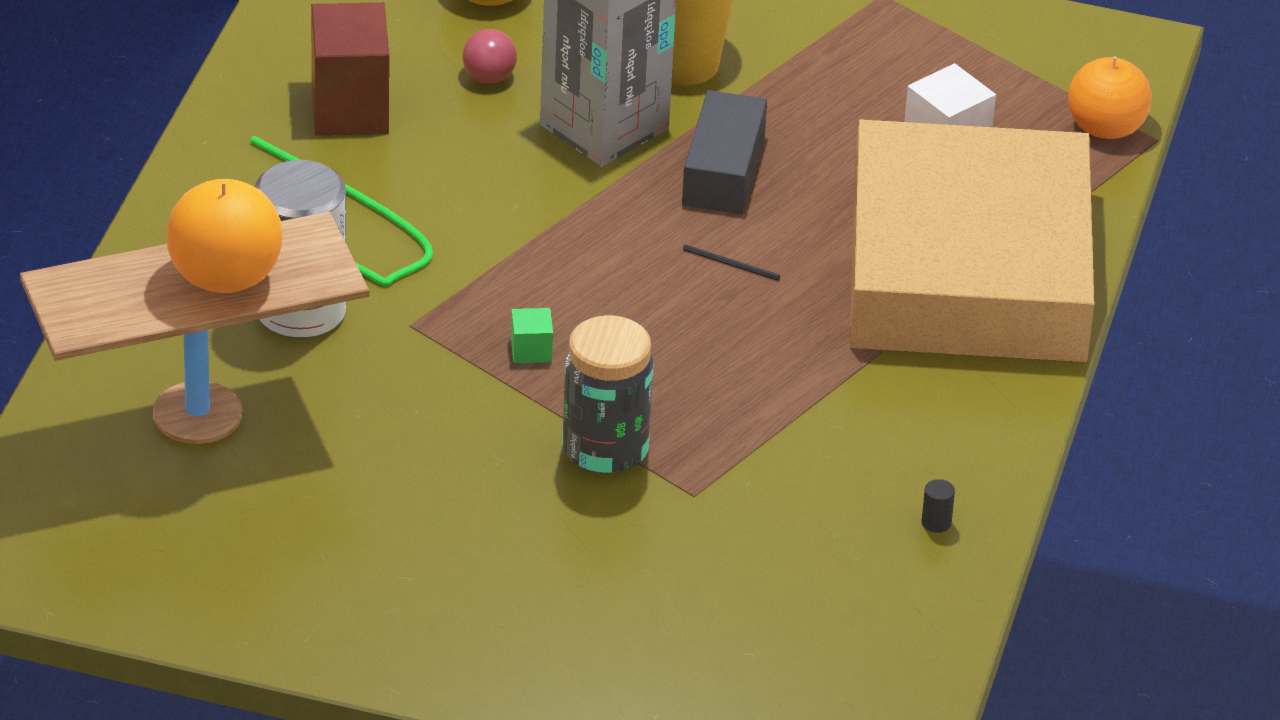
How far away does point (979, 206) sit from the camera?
382.9 centimetres

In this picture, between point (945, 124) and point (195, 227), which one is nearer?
point (195, 227)

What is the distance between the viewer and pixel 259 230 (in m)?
3.570

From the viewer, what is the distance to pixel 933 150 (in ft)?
12.723

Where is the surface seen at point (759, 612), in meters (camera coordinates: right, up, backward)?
(0.083, -0.176, -3.571)

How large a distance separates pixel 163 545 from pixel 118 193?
1.481 m

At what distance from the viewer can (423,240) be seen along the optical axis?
385.6 cm

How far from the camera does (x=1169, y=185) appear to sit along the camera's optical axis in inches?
201.32

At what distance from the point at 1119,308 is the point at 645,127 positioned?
3.668 ft

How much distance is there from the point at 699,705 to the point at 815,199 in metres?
0.560

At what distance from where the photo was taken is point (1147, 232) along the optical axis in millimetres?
5056

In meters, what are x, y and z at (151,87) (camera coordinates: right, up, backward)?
(-0.492, 0.275, -5.170)

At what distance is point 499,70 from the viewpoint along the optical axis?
157.08 inches

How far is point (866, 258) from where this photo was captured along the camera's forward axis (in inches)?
148.72

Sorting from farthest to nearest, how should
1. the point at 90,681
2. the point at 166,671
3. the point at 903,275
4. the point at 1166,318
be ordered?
the point at 1166,318 → the point at 90,681 → the point at 903,275 → the point at 166,671

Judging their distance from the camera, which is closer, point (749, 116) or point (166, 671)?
point (166, 671)

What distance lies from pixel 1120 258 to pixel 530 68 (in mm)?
498
